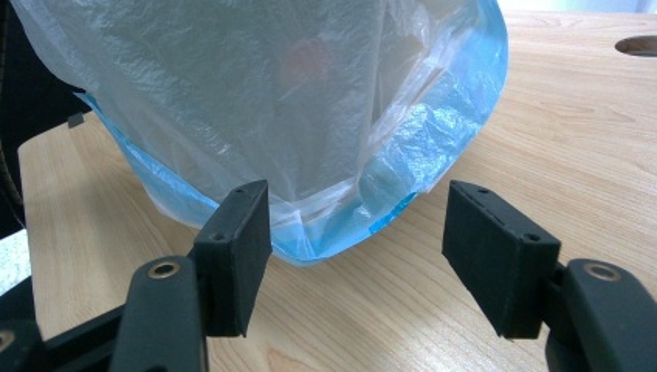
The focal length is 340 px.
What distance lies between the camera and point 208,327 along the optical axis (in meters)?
0.074

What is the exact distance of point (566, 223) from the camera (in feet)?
0.607

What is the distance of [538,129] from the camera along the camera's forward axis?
0.252 meters

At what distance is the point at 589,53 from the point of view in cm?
32.2

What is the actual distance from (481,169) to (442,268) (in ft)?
0.289

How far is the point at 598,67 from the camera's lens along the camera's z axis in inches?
11.85

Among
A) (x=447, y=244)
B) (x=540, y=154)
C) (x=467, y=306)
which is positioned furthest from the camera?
(x=540, y=154)

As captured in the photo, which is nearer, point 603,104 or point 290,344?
point 290,344

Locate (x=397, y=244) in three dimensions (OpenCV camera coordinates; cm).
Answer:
(4.1, 3.5, 19.9)

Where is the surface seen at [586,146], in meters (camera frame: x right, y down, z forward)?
(0.176, -0.027, 0.227)

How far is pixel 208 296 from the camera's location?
0.232 ft

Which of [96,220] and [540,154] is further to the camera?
[96,220]

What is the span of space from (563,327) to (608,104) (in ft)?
0.896

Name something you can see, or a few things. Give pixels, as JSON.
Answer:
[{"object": "thin clear bag", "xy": [256, 93]}]

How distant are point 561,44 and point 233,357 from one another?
41.5 centimetres

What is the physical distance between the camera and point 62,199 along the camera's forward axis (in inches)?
12.85

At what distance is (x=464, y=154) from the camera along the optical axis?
0.815ft

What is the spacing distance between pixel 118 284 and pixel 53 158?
0.929 ft
